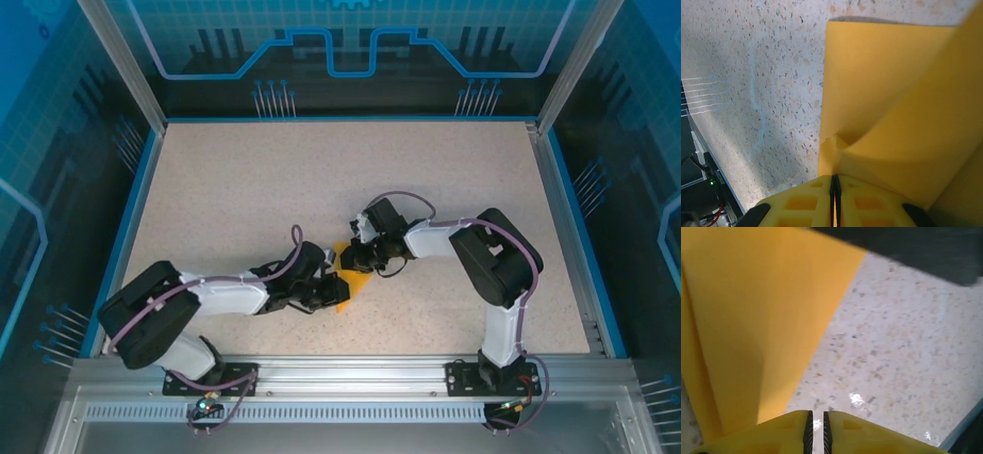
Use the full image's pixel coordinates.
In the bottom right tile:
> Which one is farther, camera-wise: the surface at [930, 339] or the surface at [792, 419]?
The surface at [930, 339]
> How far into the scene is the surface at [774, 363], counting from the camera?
Approximately 0.105m
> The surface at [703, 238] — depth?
Approximately 0.074m
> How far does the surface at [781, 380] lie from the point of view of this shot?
Approximately 0.109m
